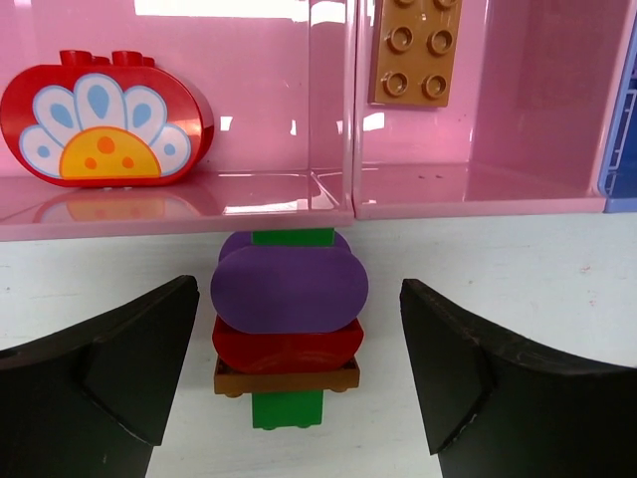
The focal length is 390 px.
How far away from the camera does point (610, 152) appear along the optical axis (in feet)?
0.363

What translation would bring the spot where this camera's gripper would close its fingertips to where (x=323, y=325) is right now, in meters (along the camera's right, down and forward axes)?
(0.011, 0.017, 0.013)

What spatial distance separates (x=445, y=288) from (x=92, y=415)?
166mm

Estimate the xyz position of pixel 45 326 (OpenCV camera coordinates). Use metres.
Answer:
(-0.125, 0.039, 0.182)

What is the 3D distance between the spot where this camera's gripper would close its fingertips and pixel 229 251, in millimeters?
31

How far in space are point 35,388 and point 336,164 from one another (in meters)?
0.087

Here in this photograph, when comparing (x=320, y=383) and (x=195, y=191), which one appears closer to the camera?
(x=195, y=191)

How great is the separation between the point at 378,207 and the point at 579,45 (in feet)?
0.266

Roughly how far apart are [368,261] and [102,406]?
13.2 centimetres

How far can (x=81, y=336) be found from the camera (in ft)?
0.288

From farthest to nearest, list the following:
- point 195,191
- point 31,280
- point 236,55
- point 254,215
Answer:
point 31,280, point 236,55, point 195,191, point 254,215

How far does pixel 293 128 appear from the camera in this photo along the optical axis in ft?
0.539

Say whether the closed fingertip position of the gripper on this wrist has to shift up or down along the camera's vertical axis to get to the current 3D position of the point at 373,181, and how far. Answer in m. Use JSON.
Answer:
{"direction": "up", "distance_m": 0.038}

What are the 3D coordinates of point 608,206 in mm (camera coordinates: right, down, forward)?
(86, -10, 112)

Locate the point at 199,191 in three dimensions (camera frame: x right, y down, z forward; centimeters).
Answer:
(-3.7, -1.7, 13.0)

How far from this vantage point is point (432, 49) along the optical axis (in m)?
0.149

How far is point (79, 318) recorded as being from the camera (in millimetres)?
182

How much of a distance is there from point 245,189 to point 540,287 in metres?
0.168

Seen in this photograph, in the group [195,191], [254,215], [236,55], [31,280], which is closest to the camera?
[254,215]

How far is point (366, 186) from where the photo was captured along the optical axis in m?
0.127

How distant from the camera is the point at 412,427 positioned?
0.226 metres

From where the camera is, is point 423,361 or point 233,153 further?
point 233,153

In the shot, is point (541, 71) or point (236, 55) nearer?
point (541, 71)

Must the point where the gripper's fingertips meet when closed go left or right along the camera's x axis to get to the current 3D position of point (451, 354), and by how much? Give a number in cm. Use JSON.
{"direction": "right", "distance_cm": 4.0}

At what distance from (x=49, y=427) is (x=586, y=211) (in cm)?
14.0

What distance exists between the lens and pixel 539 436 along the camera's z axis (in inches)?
2.37

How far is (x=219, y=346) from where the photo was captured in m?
0.161
